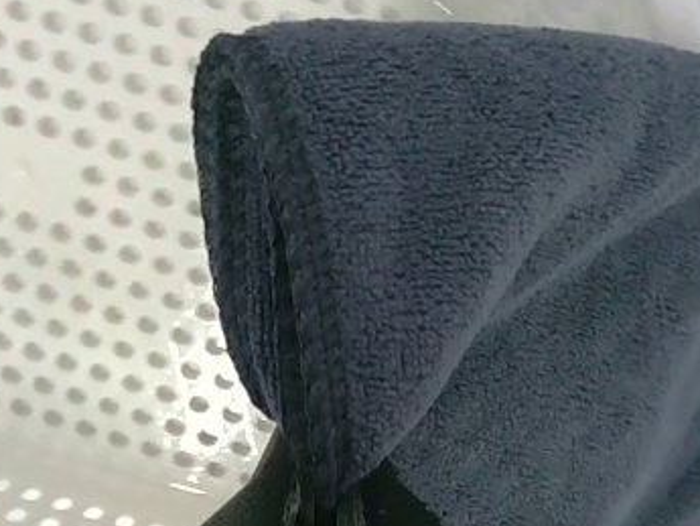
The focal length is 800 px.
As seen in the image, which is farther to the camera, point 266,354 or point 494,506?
point 494,506

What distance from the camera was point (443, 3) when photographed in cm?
25.3

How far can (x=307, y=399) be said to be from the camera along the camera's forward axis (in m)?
0.106

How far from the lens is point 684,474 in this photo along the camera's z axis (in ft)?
0.702

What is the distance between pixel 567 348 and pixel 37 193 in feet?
0.607

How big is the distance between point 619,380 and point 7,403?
20.8 centimetres

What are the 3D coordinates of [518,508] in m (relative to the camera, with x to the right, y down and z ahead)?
(0.035, 0.051, 0.163)

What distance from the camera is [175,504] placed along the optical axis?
0.277 metres

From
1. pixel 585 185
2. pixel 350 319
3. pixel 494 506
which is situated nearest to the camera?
pixel 350 319

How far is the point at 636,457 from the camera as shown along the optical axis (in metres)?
0.179

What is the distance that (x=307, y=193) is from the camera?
10.7 cm

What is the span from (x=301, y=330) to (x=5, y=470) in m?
0.206

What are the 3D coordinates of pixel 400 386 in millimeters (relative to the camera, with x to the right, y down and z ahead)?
(7, 18, 113)

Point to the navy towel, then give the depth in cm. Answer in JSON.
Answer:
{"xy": [591, 311], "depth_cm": 16.6}

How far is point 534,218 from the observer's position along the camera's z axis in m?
0.128

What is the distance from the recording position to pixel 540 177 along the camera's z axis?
0.414 feet

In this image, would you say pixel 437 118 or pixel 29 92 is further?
pixel 29 92

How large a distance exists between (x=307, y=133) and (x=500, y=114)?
0.109ft
